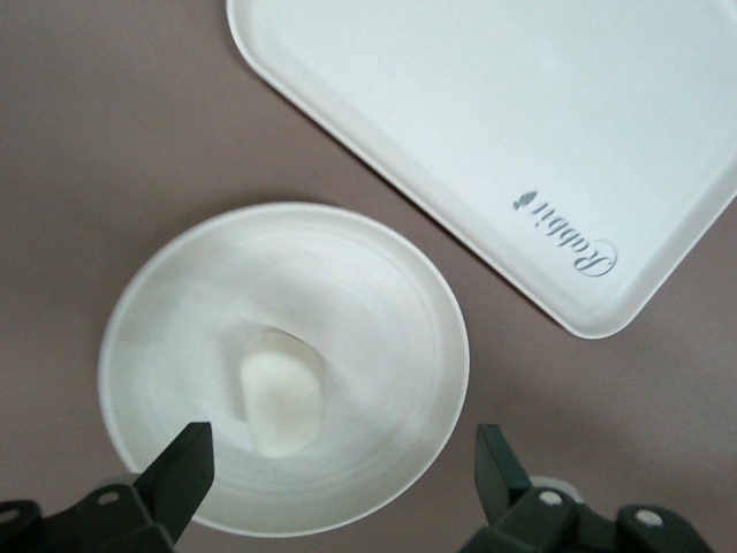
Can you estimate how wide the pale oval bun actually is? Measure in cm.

4.7 cm

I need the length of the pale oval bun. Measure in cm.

7.4 cm

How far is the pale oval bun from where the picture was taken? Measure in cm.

25.6 cm

